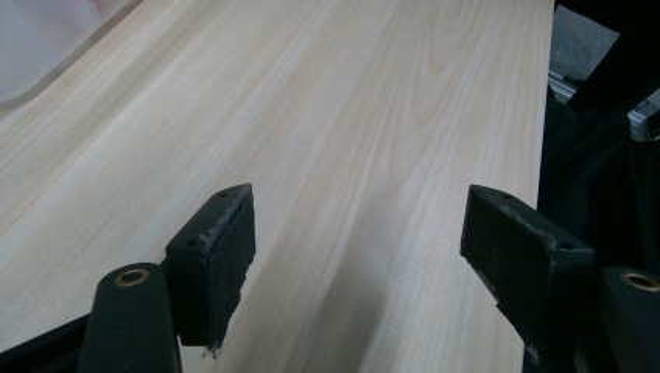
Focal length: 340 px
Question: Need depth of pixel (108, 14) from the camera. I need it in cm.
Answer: Roughly 15.1 centimetres from the viewpoint.

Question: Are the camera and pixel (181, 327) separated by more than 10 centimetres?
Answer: No

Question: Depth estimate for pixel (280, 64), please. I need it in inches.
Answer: Maybe 6.7 inches.

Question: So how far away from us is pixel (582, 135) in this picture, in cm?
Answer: Its depth is about 27.3 centimetres.

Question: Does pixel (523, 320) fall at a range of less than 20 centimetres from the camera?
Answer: Yes

